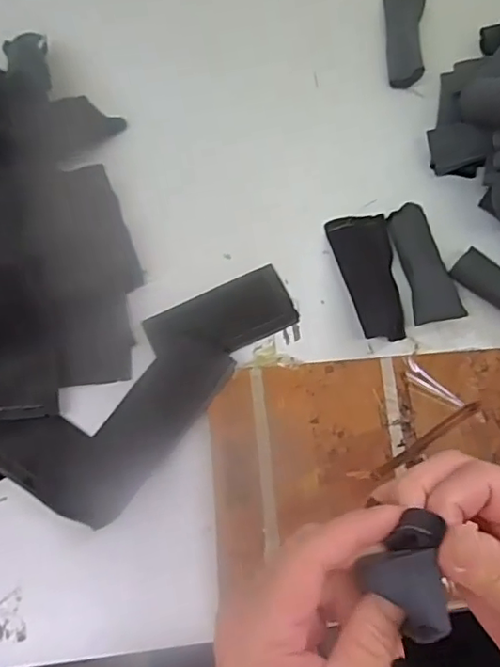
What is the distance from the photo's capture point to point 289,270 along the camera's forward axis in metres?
0.48

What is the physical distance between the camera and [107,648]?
0.39 meters

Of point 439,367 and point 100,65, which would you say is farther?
point 100,65

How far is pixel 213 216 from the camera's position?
49.4 centimetres

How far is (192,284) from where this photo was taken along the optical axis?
0.48 m

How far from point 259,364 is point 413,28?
36.2cm

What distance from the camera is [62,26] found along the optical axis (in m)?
0.58

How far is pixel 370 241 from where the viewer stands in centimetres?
48.2

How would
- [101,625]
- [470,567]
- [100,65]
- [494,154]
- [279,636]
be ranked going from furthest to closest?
[100,65]
[494,154]
[101,625]
[470,567]
[279,636]

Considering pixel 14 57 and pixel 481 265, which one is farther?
pixel 14 57

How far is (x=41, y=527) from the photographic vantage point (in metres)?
0.42

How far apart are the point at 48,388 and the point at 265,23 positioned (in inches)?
16.13

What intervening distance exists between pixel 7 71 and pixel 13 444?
0.32 m

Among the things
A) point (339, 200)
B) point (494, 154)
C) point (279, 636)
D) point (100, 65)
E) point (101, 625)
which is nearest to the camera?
point (279, 636)

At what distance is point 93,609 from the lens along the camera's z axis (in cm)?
39.8

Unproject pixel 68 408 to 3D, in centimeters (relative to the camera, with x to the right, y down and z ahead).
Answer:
(-13.6, 5.7, 44.2)

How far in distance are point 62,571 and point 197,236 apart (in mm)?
276

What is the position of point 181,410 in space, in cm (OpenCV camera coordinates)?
(-5.1, 5.9, 43.8)

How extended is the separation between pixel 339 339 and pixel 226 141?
0.21 m

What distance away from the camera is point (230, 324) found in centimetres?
46.1

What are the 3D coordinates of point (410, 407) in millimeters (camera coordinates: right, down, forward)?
(123, 57, 427)

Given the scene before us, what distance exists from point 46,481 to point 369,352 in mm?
260

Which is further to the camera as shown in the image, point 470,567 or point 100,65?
point 100,65
